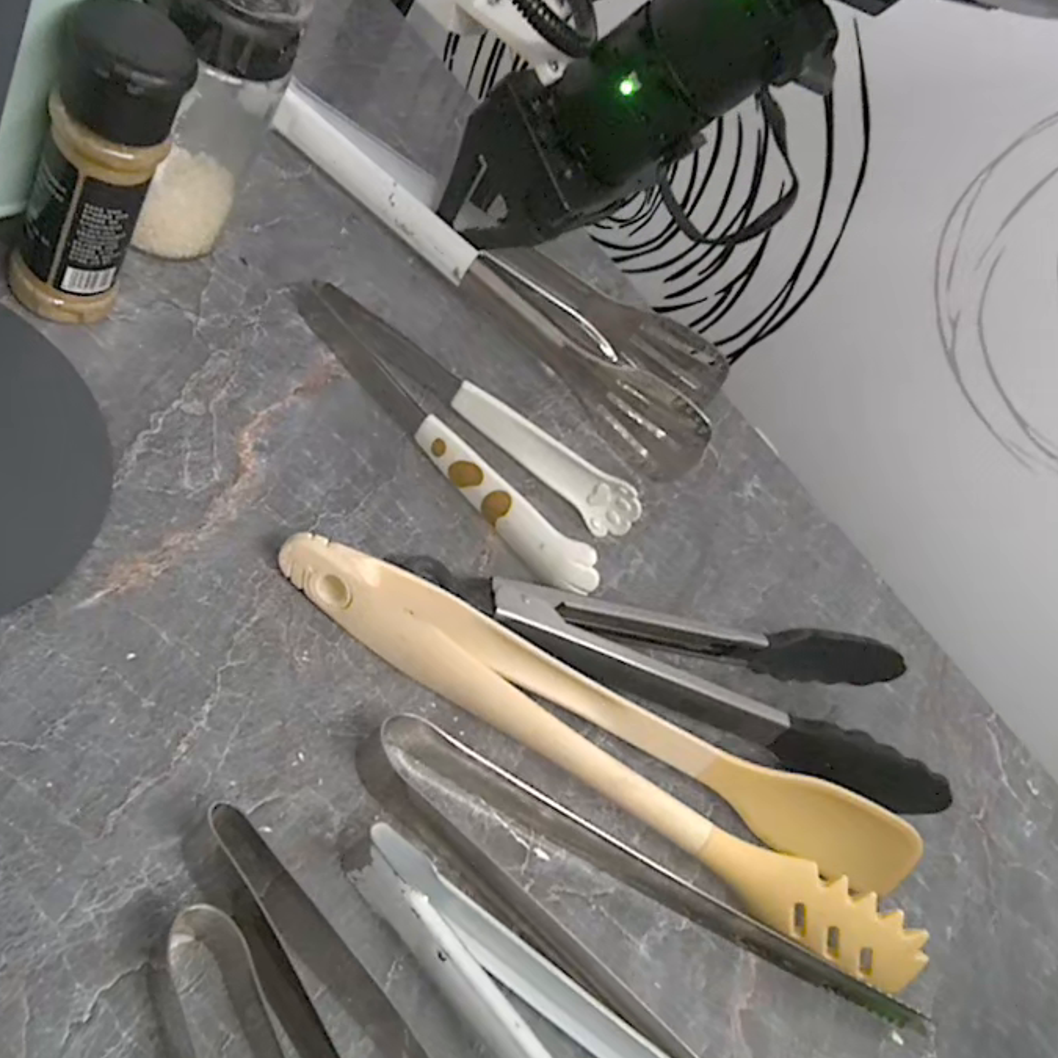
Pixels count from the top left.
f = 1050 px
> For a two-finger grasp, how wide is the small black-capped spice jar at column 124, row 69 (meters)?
0.037
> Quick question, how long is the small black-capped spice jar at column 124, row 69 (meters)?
0.109
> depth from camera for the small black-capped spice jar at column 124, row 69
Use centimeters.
32.3
